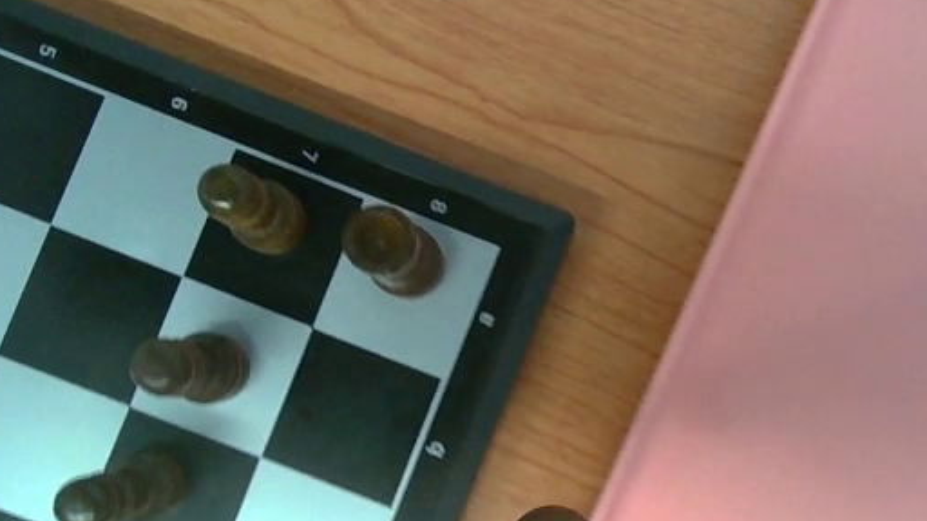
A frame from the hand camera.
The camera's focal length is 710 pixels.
**Question:** closer to camera: the pawn at column 201, row 368 or the pink tray at column 869, row 494?
**Answer:** pawn

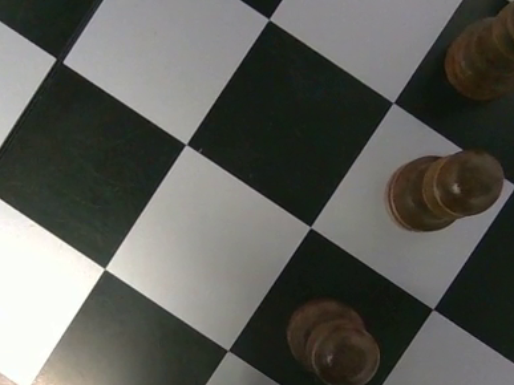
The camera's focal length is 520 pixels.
**Question:** closer to camera: the dark pawn at column 434, row 190 or the chessboard at column 104, row 157?
**Answer:** dark pawn

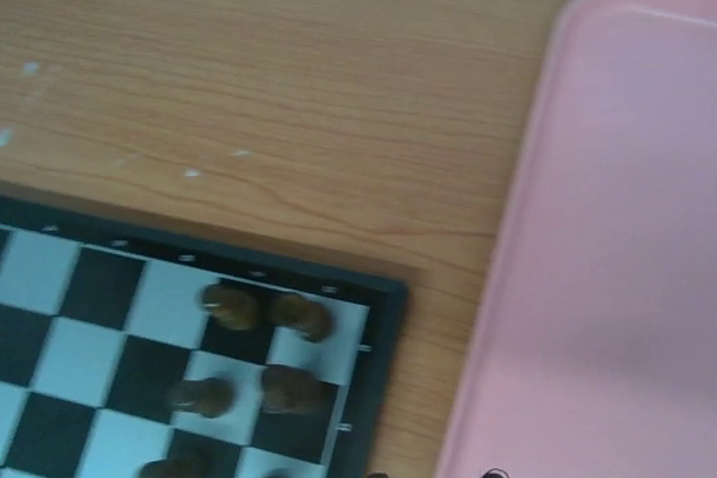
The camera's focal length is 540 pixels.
**Question:** closer to camera: the pawn at column 296, row 312 or the chessboard at column 103, row 323?
**Answer:** pawn

